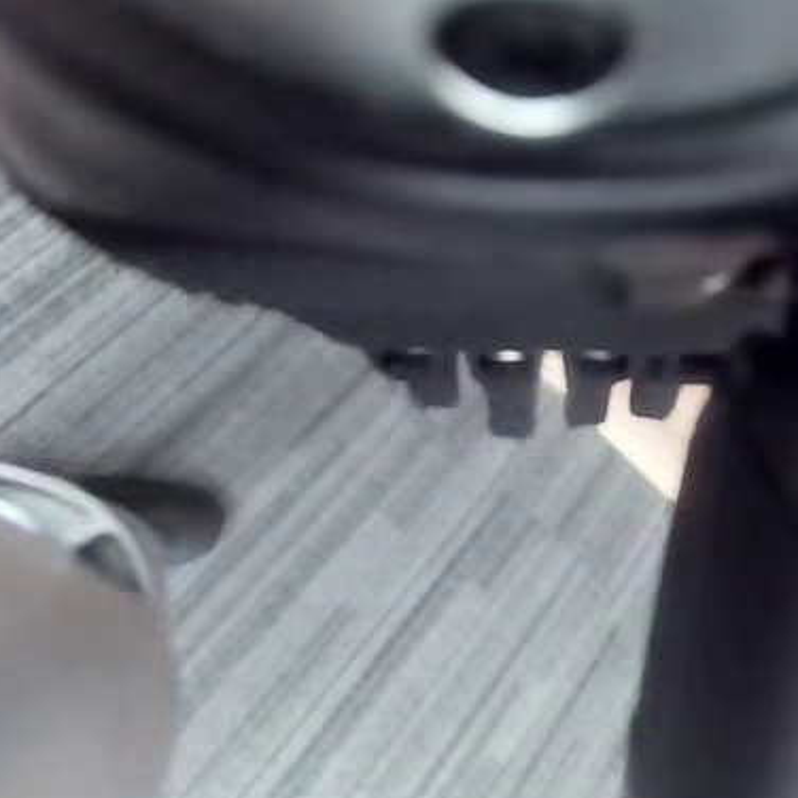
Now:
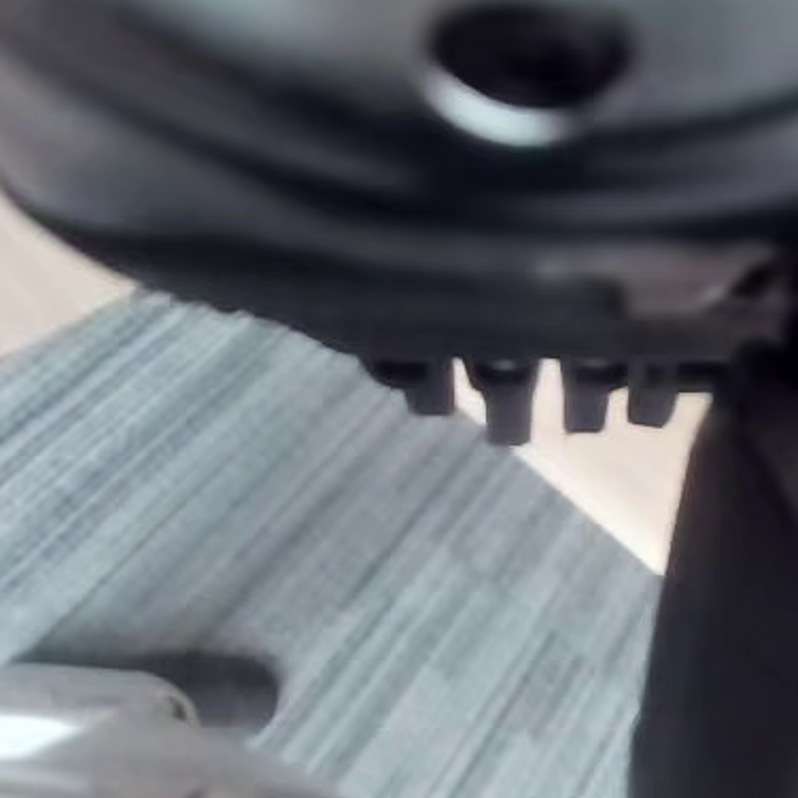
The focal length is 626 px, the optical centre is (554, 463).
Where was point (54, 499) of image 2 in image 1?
out of view
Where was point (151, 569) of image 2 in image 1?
[91, 390]
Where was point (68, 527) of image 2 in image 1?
[3, 339]
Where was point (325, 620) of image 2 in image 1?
[273, 458]
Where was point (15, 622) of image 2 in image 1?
out of view
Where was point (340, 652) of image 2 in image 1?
[288, 490]
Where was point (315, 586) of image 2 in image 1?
[262, 424]
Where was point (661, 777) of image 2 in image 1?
on the gripper
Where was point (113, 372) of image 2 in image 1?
hidden
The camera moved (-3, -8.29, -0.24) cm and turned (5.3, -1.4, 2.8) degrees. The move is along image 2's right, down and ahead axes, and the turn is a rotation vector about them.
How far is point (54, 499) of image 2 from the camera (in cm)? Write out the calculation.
Same point in image 1: out of view, so can't triangulate
Estimated depth ≈ 51.2 cm
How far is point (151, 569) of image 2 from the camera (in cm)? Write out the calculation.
Same point in image 1: (91, 390)
Lens distortion: small
Without the rotation = (91, 390) rotated by (-5.3, 1.4, -2.8) degrees = (115, 471)
Disparity in y = 471 - 569 = -98 px
Pixels from centre = 471 - 463 = 8 px
Depth = (focal length × move down - pixels from centre × move ahead) / disparity = (626 × (-8.29) - 8 × (-0.24)) / (-98) = (-5189.54 - (-1.92)) / (-98) = -5187.62 / (-98) = 52.9 cm
